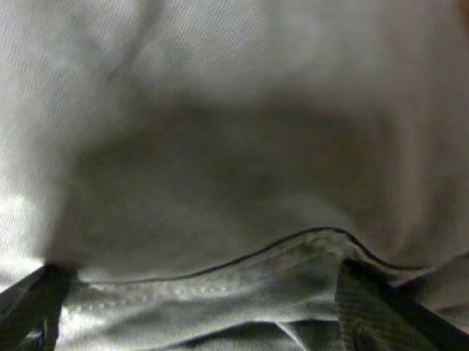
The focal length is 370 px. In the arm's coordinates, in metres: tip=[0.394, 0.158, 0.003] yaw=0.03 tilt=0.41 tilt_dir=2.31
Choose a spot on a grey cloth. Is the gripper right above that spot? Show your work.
Grey cloth: pixel (116, 115)
Going straight down, the gripper lands at: (200, 286)
Offset right in the image ≈ -0.022 m
Offset up in the image ≈ 0.046 m
Image right, in the arm's axes = (cos(yaw), sin(yaw)) = (cos(0.03), sin(0.03)) = (1.000, 0.030)
Image up, in the arm's axes = (-sin(yaw), cos(yaw)) = (-0.030, 1.000)
Move = offset right * image right + offset up * image up = -0.022 * (1.000, 0.030) + 0.046 * (-0.030, 1.000) = (-0.023, 0.045) m
Goal = tip + move = (0.394, 0.158) + (-0.023, 0.045) = (0.371, 0.203) m
Distance to move = sqrt((-0.023)^2 + 0.045^2) = 0.051 m
Lined up (within 0.02 m)? 0.051 >= 0.02, so no
